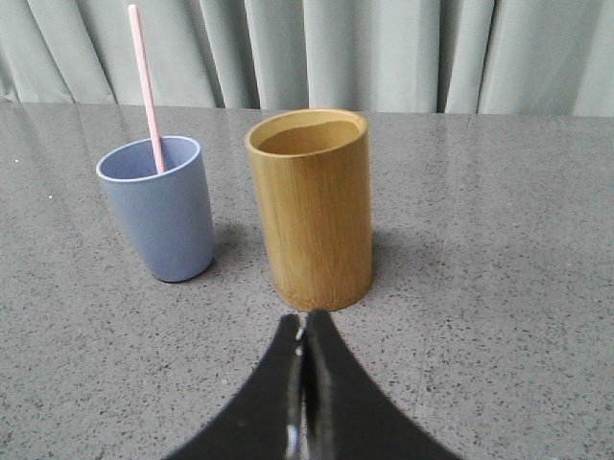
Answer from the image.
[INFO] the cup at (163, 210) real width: 0.07 m
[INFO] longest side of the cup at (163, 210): 0.12 m
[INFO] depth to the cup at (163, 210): 0.35 m
